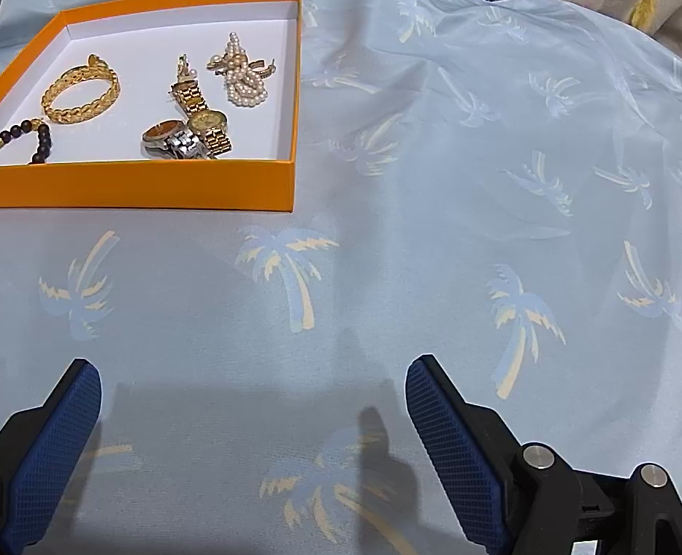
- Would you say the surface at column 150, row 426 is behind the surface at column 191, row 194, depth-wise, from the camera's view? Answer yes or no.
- No.
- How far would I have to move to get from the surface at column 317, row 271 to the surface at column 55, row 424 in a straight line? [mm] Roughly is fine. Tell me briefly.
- Around 121mm.
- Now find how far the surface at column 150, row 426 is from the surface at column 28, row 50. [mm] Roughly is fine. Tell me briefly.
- Somewhere around 296mm.
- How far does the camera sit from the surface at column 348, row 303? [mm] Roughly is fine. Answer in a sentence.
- I'd estimate 173mm.
